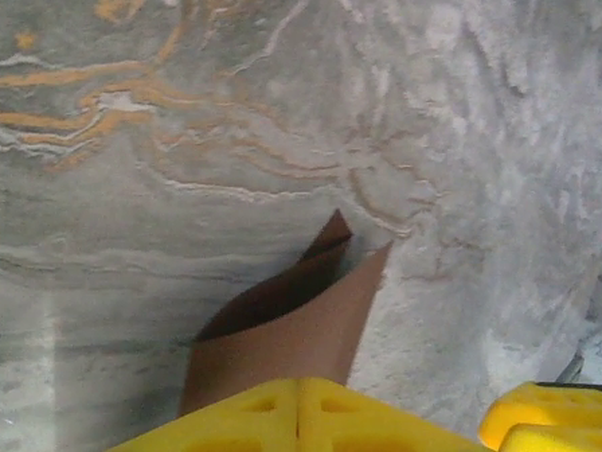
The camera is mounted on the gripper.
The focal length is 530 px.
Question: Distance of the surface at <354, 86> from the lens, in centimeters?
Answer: approximately 14.3 centimeters

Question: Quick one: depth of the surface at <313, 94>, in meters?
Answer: approximately 0.131 meters

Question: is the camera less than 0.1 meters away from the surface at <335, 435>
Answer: yes

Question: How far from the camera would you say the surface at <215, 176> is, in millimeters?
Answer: approximately 114 millimeters

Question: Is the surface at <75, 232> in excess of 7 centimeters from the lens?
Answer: yes

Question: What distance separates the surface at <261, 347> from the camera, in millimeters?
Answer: approximately 138 millimeters

